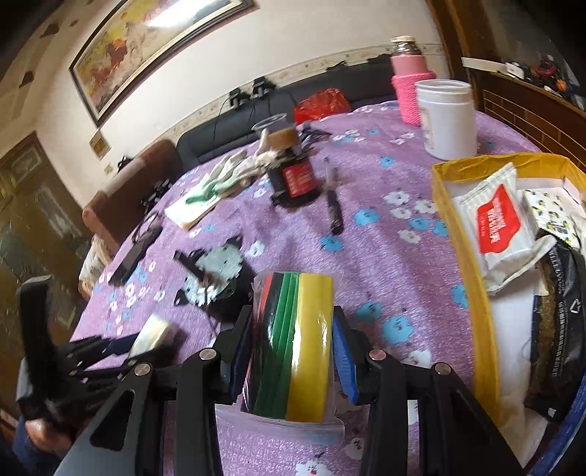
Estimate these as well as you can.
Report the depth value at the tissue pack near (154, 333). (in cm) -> 18.3 cm
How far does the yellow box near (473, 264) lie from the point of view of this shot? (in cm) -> 10.1 cm
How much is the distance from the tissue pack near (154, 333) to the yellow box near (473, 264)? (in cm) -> 26.6 cm
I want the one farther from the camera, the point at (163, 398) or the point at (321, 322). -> the point at (321, 322)
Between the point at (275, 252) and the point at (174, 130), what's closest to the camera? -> the point at (275, 252)
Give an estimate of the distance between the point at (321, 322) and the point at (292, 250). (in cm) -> 12.7 cm
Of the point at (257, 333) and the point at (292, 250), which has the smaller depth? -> the point at (257, 333)
